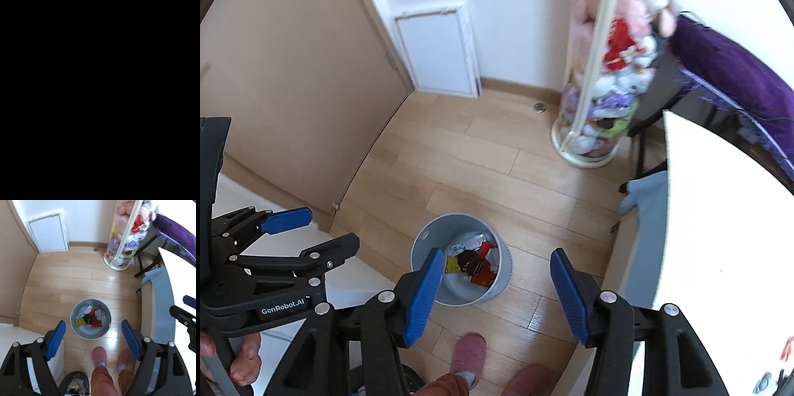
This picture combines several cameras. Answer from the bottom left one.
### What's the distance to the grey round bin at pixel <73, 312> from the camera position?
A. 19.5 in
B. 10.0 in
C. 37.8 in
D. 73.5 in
A. 19.5 in

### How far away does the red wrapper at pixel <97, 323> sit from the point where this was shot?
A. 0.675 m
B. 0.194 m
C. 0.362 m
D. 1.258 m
A. 0.675 m

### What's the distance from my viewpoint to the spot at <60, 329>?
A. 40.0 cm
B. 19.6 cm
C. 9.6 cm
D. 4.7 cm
C. 9.6 cm

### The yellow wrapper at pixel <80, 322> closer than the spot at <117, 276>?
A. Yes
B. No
A. Yes

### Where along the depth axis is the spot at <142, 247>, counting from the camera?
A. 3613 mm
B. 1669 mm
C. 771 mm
C. 771 mm

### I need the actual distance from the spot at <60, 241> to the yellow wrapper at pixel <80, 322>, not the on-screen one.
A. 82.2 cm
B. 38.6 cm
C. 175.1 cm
A. 82.2 cm

